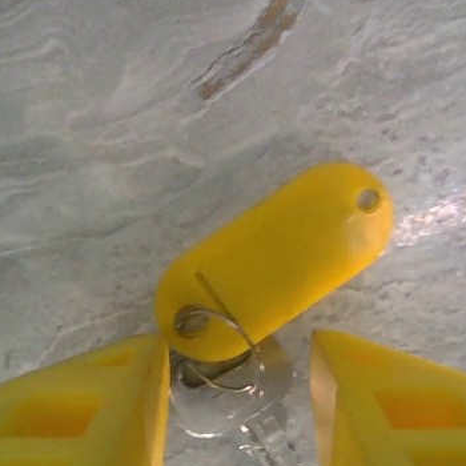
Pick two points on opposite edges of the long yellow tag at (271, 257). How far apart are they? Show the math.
Actual size ~ 2.1 cm
Opposite edges: (242, 214), (306, 309)
Size in pixels = sqrt((306 - 242)**2 + (309 - 214)**2) = 115 px
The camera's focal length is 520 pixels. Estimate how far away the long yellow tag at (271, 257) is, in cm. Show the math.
Distance = focal length * actual size / size in pixels = 520 * 2.1 / 115 = 9.5 cm
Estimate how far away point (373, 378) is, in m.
0.07
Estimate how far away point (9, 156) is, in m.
0.09
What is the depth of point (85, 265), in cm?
9.7
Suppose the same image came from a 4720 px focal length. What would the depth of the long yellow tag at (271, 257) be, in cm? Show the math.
Distance = focal length * actual size / size in pixels = 4720 * 2.1 / 115 = 86.2 cm
